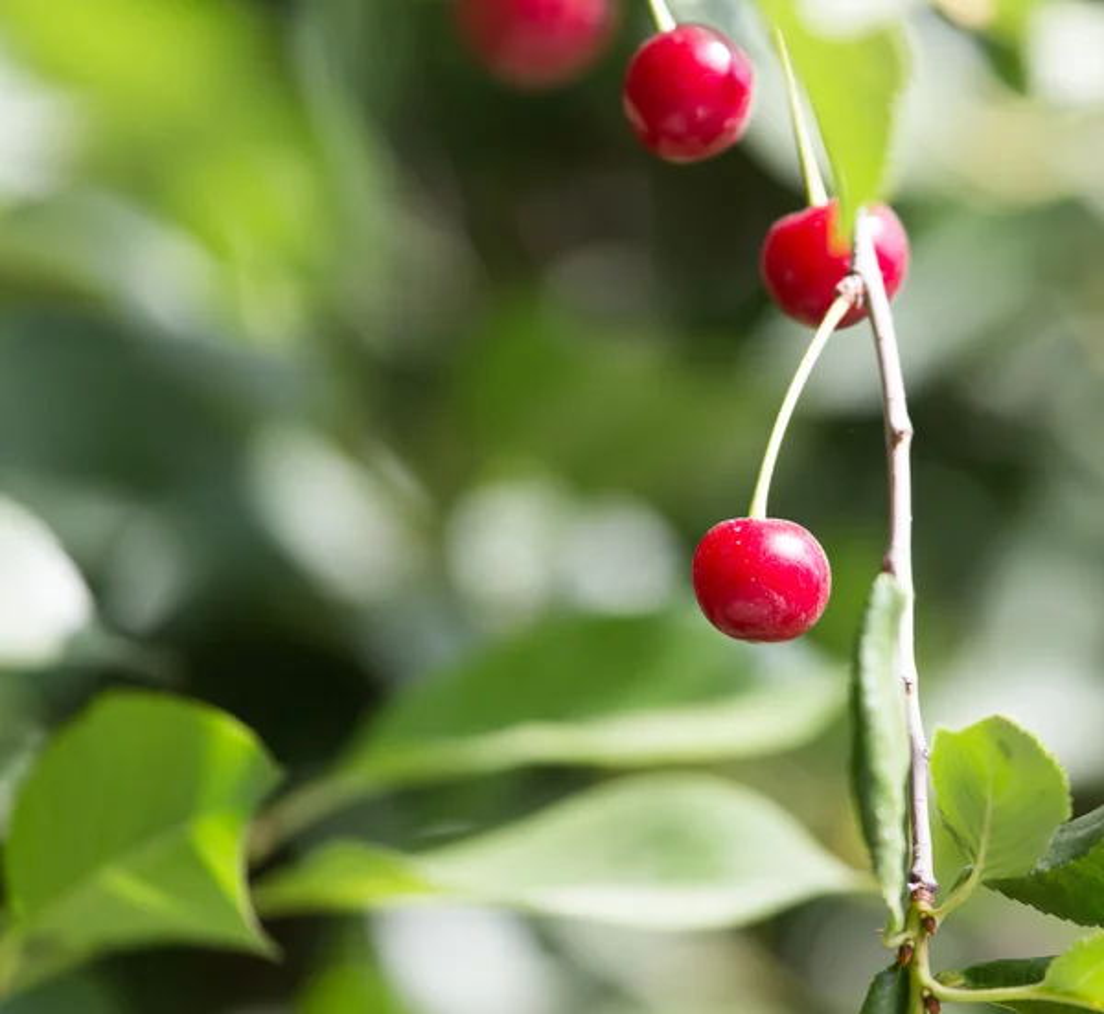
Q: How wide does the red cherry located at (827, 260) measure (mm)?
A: ~17 millimeters.
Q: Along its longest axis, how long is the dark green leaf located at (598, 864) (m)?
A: ~0.086 meters.
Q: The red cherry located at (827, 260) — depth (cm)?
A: ~31.8 centimeters.
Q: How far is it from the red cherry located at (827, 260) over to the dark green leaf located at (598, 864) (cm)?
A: ~11.4 centimeters.
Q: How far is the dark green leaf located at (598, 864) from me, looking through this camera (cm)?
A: ~39.5 centimeters.
